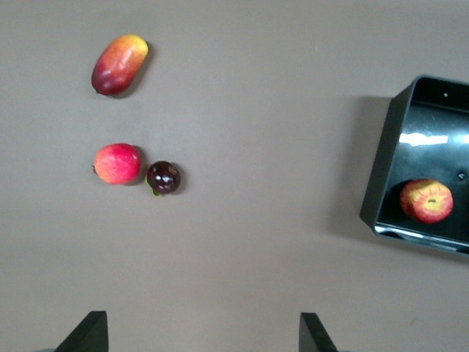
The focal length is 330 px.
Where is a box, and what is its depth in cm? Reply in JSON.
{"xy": [385, 173], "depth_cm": 49.7}
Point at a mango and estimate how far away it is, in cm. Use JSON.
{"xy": [118, 64], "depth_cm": 55.3}
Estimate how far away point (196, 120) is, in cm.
60.4
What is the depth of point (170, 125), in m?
0.610
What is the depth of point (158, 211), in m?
0.633
